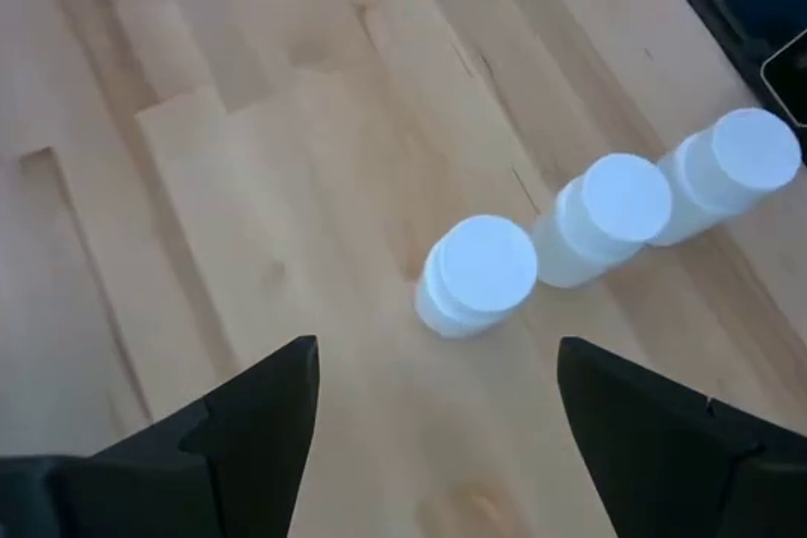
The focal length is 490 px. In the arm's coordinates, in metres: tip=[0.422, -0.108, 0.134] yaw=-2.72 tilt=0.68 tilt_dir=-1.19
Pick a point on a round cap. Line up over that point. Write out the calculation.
Round cap: pixel (487, 254)
Where the gripper would land: (410, 400)
Offset right in the image ≈ 0.024 m
Offset up in the image ≈ 0.046 m
Image right, in the arm's axes = (cos(yaw), sin(yaw)) = (cos(-2.72), sin(-2.72)) = (-0.912, -0.409)
Image up, in the arm's axes = (-sin(yaw), cos(yaw)) = (0.409, -0.912)
Move = offset right * image right + offset up * image up = 0.024 * (-0.912, -0.409) + 0.046 * (0.409, -0.912) = (-0.003, -0.052) m
Target = tip + move = (0.422, -0.108) + (-0.003, -0.052) = (0.419, -0.160) m
Length of the move = sqrt((-0.003)^2 + (-0.052)^2) = 0.052 m
Already lined up (within 0.02 m)? 0.052 >= 0.02, so no
